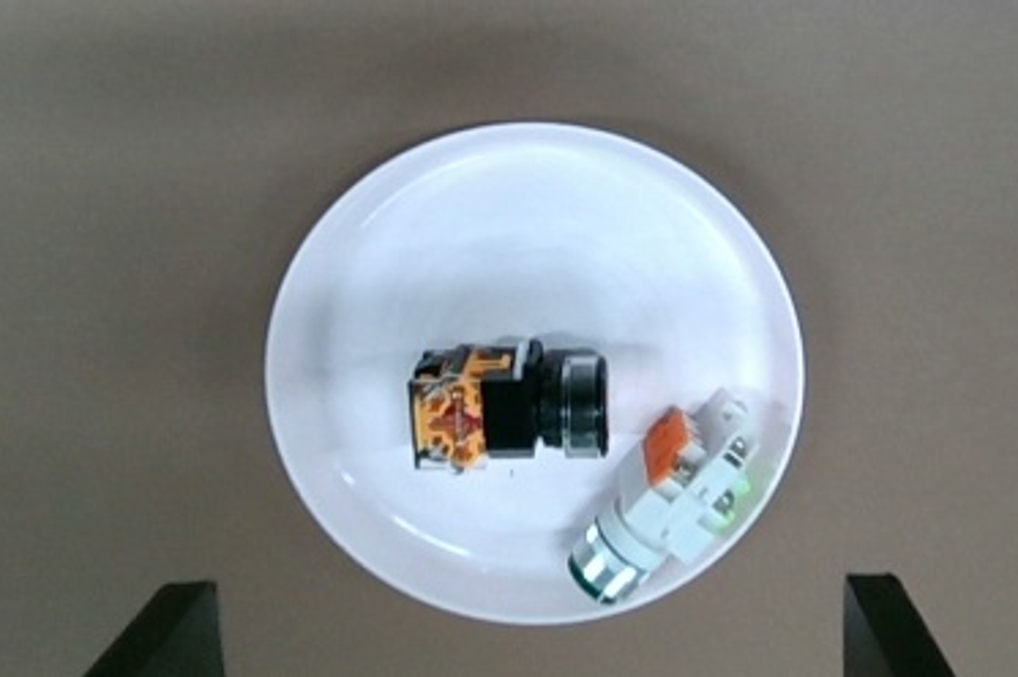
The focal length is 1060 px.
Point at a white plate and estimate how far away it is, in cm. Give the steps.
Pixel: (500, 233)
Endpoints: (268, 373), (801, 373)
Apparent size = 801 - 268 = 533 px
Actual size ~ 18.4 cm
Depth = focal length * actual size / apparent size = 1060 * 18.4 / 533 = 36.6 cm
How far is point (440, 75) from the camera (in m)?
0.357
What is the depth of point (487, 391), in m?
0.350
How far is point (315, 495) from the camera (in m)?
0.374
